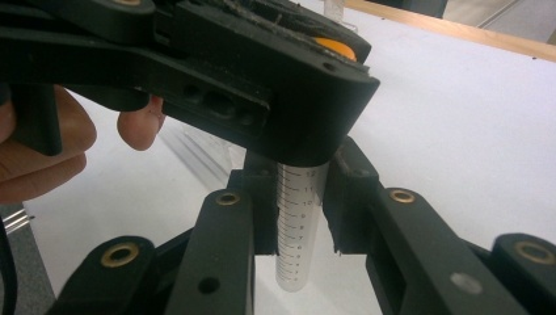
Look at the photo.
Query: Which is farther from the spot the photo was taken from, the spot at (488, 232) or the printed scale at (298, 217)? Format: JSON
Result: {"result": "spot at (488, 232)"}
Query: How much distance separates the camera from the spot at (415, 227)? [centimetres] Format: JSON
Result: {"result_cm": 6.3}
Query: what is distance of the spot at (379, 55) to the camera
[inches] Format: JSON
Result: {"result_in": 14.1}
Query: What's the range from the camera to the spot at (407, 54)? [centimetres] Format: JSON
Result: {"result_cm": 35.6}
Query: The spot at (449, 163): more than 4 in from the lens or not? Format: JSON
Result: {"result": true}
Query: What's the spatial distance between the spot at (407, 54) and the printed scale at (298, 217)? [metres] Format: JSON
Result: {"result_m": 0.339}
